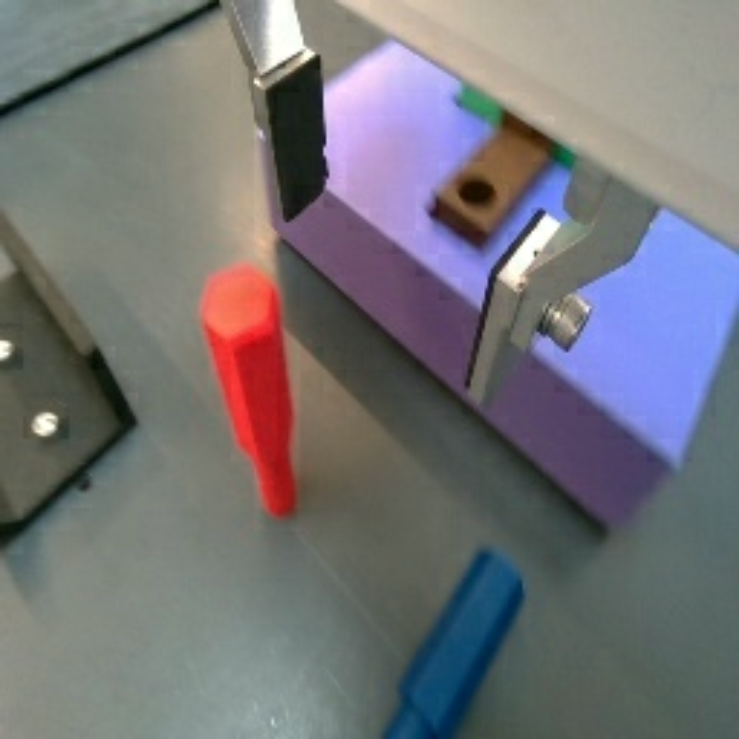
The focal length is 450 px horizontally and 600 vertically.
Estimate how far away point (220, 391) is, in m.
0.237
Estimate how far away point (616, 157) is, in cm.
6.2
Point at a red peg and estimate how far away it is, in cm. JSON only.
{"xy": [241, 313], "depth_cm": 12.9}
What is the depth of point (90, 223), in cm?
29.6
